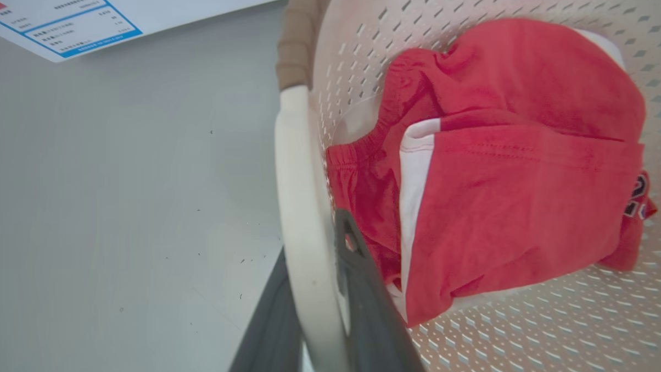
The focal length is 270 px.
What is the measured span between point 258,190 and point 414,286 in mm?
144

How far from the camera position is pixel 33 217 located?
0.22m

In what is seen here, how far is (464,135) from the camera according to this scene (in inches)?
6.15

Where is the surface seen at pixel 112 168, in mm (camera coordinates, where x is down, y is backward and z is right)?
(-14, -223, -184)

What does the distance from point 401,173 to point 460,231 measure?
48 millimetres

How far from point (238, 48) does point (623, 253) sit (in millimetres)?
345

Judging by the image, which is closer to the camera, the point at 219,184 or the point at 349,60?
the point at 349,60

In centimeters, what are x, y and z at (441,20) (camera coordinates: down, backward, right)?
(-10.0, -16.6, 6.7)

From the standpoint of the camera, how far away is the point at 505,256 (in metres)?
0.15

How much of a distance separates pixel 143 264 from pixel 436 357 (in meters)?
0.24

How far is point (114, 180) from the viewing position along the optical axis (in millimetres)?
223

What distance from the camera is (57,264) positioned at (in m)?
0.22

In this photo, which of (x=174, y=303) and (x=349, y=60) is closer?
(x=349, y=60)

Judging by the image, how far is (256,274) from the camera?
229 mm

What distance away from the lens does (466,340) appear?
0.17 metres

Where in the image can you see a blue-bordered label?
(50, 21)

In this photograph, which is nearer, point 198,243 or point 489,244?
point 489,244

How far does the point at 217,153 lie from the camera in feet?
0.75
